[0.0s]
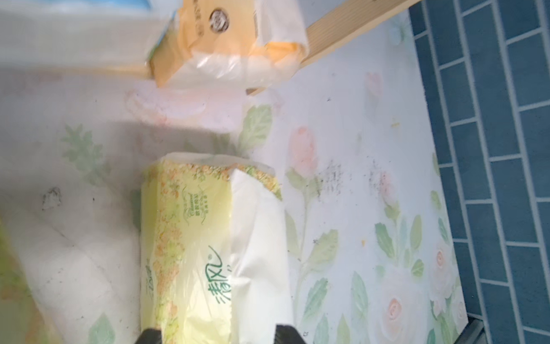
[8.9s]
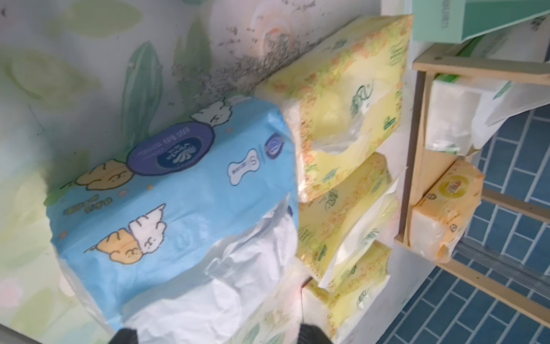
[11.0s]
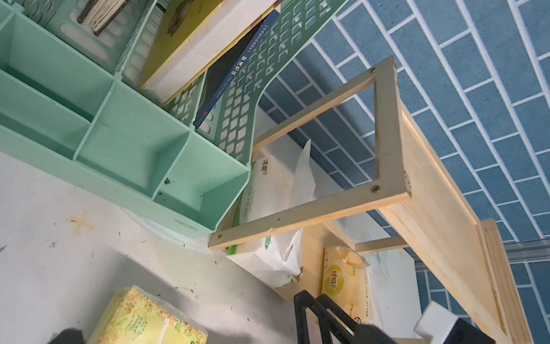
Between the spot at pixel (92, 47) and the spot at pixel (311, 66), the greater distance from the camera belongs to the spot at pixel (311, 66).
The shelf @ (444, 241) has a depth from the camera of 31.6cm.
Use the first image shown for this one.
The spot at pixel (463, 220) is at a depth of 56.2cm.
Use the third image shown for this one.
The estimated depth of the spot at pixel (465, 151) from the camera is 62.4cm.
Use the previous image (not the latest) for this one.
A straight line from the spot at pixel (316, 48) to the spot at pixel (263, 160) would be 11.1cm long.
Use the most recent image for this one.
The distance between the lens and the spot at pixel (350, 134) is 61.2cm.
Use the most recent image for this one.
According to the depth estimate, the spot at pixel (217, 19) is 25.9cm from the camera.
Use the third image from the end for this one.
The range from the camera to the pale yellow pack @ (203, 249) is 14.7cm.
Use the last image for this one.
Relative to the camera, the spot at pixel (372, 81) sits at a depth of 34.0cm.
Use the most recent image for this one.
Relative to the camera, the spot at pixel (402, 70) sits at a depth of 49.3cm.
